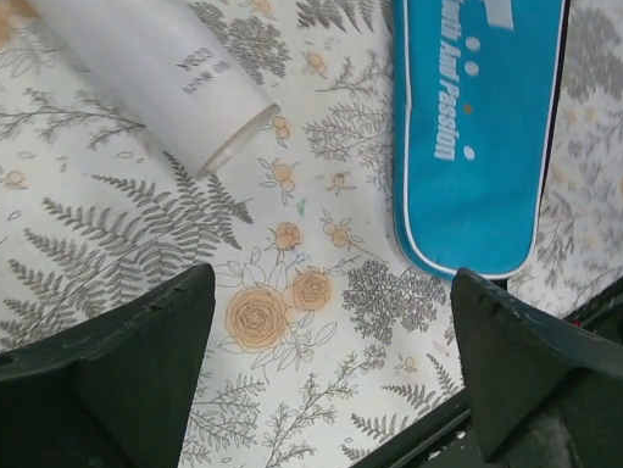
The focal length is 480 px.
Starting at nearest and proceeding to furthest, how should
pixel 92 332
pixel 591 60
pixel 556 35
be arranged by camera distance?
1. pixel 92 332
2. pixel 556 35
3. pixel 591 60

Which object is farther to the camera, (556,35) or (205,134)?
(556,35)

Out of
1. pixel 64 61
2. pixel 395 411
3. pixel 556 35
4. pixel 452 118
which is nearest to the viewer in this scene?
pixel 64 61

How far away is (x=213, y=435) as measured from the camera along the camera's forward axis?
0.285 meters

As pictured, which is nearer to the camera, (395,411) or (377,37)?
(395,411)

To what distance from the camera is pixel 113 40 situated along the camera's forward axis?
9.68 inches

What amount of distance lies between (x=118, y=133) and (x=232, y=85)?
3.39 inches

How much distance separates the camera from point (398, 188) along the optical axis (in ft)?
1.129

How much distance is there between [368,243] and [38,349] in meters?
0.273

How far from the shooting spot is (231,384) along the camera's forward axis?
293mm

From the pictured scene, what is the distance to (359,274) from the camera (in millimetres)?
336

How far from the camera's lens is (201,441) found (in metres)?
0.282

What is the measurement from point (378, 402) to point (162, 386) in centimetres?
24.5

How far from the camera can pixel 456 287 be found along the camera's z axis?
141 millimetres

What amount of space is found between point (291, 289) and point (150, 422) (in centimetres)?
21.6

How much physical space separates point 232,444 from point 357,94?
25.7 cm

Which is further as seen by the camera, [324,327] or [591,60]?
[591,60]

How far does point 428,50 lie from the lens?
367 mm

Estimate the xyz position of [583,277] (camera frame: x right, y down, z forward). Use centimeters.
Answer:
(24.5, 3.9, 41.6)

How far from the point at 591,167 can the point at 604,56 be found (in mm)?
136

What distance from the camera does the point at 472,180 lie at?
345mm

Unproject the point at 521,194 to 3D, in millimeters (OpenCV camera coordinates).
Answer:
(157, -30, 347)

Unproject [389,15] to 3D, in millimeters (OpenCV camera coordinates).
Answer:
(65, -182, 385)
